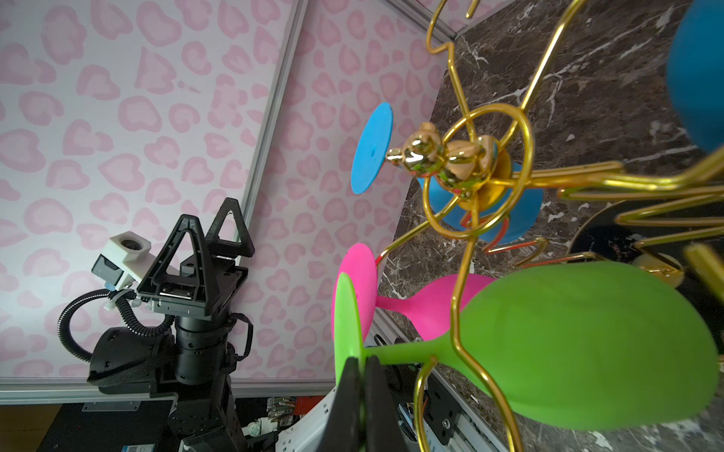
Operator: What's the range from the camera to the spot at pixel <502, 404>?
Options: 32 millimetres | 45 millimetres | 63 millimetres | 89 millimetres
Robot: 89 millimetres
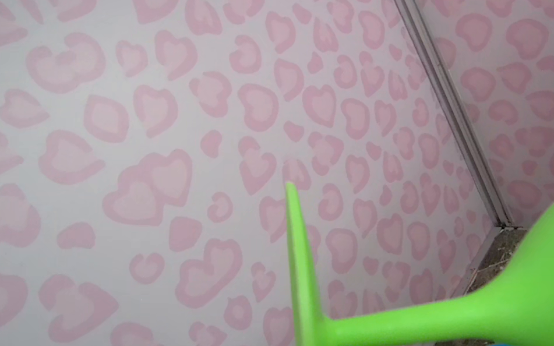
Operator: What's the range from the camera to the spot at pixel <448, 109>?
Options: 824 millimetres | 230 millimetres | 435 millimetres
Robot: 824 millimetres
